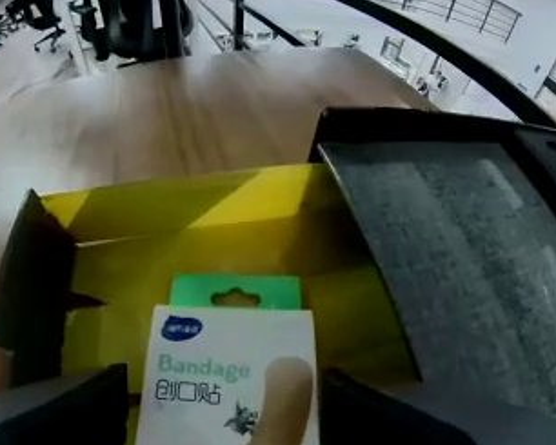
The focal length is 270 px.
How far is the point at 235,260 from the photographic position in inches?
6.02

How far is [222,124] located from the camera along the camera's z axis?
23.9 centimetres

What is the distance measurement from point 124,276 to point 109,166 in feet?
0.35

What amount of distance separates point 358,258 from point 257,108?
0.18 metres

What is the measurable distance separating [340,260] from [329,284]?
0.056 ft

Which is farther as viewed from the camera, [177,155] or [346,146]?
[177,155]

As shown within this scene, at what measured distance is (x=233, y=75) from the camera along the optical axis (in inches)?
11.74

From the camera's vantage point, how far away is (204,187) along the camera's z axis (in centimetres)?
14.0

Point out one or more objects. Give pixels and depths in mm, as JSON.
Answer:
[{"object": "yellow cardboard container", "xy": [173, 229], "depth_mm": 157}]

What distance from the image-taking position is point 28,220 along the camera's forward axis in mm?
96

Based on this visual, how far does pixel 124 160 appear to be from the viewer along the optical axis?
0.20 meters

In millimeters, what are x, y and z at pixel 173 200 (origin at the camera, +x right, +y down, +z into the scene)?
(-56, -12, 141)

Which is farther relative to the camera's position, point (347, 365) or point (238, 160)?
point (238, 160)

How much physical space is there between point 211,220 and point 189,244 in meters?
0.02

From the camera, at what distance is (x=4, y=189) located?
0.16 m

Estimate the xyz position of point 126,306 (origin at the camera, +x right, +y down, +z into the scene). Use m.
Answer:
(-0.080, 0.045, 0.127)

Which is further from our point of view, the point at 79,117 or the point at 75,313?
the point at 79,117

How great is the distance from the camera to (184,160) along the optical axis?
0.20 m
